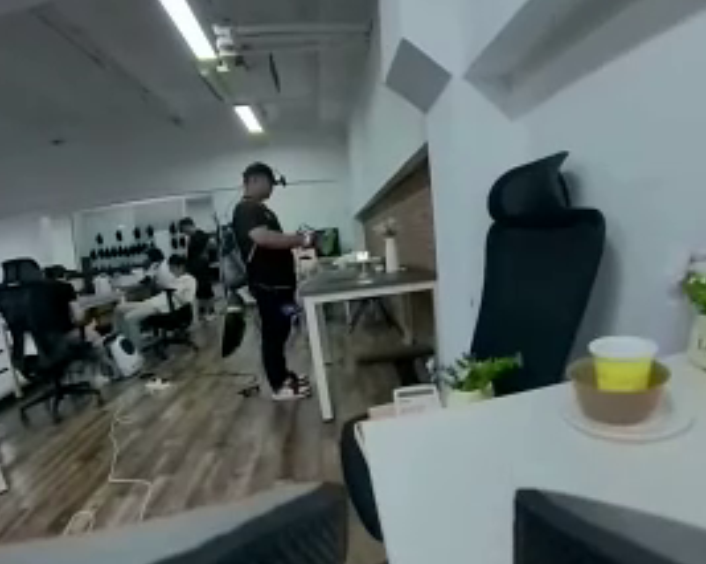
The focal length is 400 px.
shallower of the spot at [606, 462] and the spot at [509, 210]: the spot at [606, 462]
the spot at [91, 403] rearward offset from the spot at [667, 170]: 242 cm
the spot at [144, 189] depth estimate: 554 cm
